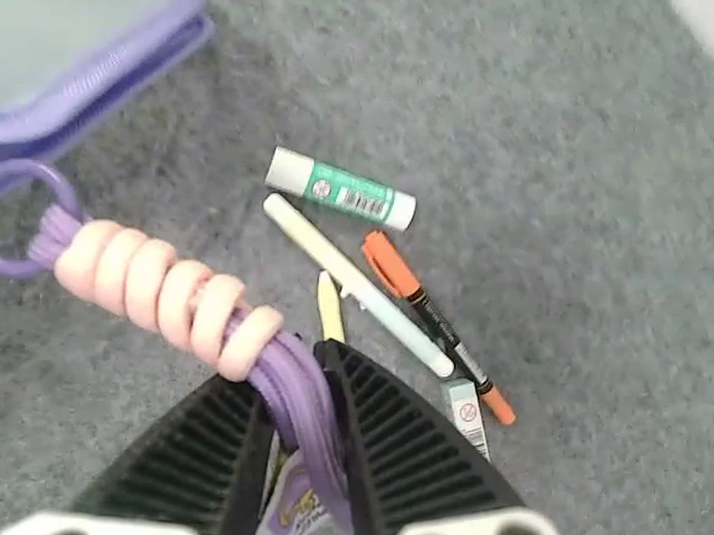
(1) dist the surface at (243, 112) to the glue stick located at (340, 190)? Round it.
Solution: 7 centimetres
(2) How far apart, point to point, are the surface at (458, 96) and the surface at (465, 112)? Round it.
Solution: 1 centimetre
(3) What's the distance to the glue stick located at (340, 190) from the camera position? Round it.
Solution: 30 centimetres
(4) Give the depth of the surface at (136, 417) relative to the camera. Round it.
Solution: 29 centimetres
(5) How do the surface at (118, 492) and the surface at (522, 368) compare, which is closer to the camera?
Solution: the surface at (118, 492)
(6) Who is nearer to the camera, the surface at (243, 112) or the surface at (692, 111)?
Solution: the surface at (243, 112)
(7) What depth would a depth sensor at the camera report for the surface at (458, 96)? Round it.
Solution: 35 centimetres
